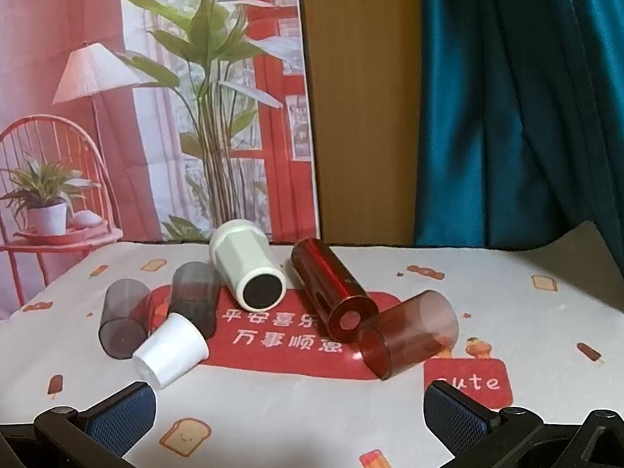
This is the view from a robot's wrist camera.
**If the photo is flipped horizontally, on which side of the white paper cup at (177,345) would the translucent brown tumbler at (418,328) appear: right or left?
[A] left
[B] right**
[A]

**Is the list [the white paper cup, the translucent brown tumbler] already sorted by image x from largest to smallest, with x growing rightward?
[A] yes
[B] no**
[B]

